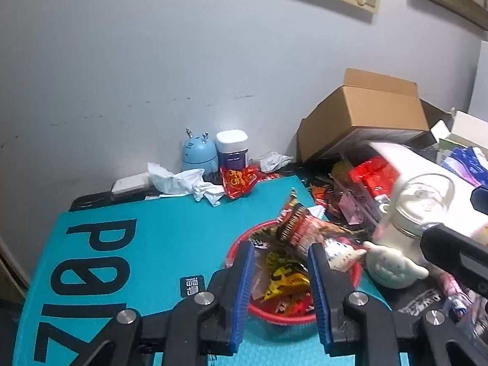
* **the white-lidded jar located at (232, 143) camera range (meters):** 0.550
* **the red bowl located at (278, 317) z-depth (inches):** 10.2
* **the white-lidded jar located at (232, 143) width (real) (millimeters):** 68
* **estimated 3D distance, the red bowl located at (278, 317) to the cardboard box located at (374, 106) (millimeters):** 411
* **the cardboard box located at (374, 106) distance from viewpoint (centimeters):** 46.9
